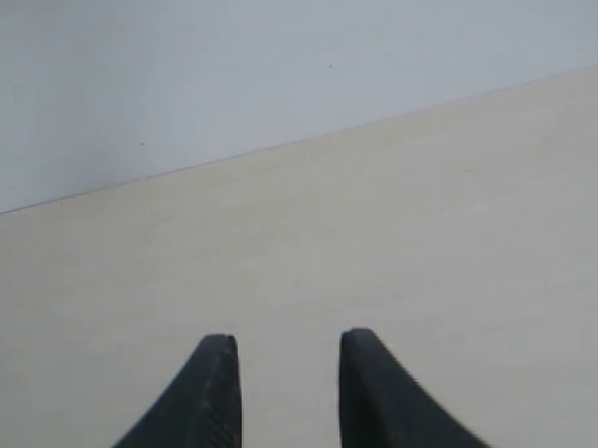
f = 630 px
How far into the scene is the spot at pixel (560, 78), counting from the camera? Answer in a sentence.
That's 68.9 centimeters.
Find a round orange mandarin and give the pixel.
No round orange mandarin in view, so I can't say.
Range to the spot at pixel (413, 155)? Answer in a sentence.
It's 63.7 centimeters away.
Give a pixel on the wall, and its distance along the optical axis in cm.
(190, 35), 57.0 centimeters
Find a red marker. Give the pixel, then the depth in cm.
I can't see the red marker here.
